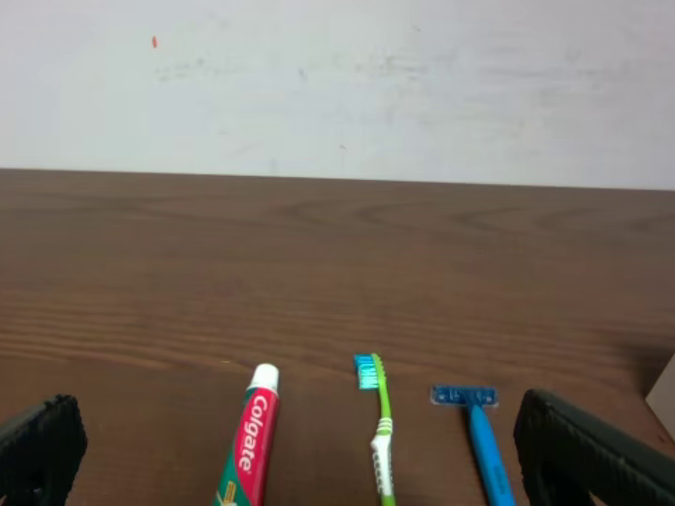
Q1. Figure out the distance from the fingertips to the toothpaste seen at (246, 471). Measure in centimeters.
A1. Around 16.6 centimeters, I'd say.

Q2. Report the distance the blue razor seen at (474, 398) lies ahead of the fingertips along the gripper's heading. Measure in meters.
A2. Around 0.149 meters to go.

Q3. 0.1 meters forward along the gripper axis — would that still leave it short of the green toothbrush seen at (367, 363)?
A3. Yep.

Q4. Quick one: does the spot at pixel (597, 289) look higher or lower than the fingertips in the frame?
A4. In the frame, the spot at pixel (597, 289) appears higher than the fingertips.

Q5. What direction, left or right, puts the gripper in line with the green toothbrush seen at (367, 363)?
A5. Confirmed: right.

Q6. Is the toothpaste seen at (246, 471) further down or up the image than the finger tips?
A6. In the image, the toothpaste seen at (246, 471) appears further down.

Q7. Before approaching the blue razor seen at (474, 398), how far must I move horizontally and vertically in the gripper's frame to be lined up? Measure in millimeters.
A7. To line the gripper up with the blue razor seen at (474, 398) in its own frame, it should move 119 millimeters to the right and 138 millimeters down.

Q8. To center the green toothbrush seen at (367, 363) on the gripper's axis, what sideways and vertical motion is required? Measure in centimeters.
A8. You'd move 5.5 centimeters to the right and 13.6 centimeters down.

